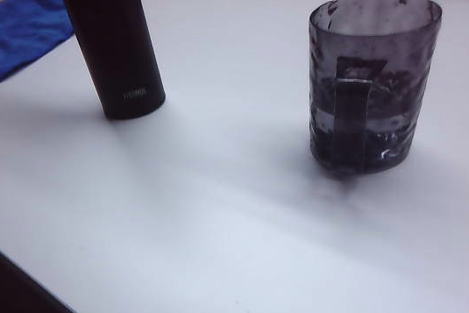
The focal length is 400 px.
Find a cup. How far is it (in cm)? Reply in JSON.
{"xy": [370, 46], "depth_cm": 22.3}
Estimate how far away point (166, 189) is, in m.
0.30
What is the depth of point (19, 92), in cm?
46.7
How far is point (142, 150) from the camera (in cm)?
34.1
